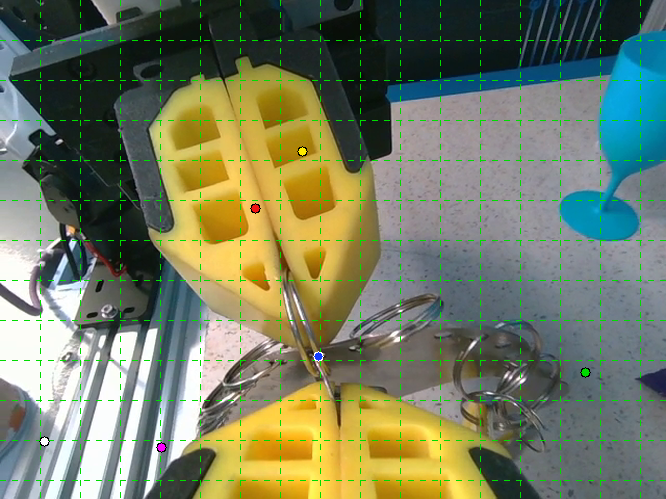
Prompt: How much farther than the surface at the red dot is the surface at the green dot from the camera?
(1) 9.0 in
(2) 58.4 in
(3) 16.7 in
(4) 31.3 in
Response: 1

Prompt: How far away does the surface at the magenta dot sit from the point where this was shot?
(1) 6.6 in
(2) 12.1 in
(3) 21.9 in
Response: 2

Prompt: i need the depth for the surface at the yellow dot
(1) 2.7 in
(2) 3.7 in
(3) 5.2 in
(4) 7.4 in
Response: 2

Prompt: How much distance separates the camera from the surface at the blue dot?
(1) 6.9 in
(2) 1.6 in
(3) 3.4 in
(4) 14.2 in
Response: 3

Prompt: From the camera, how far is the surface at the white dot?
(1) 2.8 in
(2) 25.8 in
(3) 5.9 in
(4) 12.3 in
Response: 4

